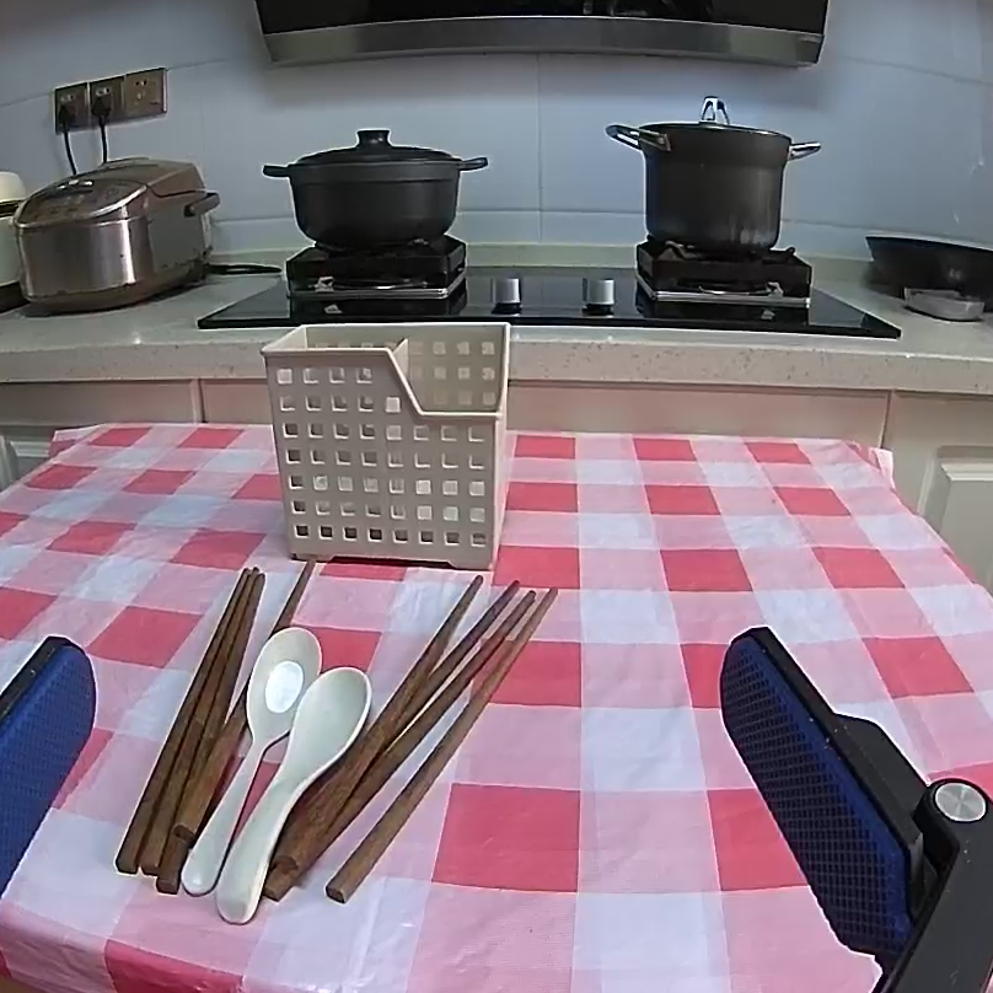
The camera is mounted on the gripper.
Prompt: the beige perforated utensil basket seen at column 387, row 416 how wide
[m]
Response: around 0.145 m

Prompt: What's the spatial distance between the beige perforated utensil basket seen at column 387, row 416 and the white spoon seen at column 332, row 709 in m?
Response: around 0.187 m

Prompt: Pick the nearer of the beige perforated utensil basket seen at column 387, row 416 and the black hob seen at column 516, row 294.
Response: the beige perforated utensil basket

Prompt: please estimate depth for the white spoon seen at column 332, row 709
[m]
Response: around 0.342 m

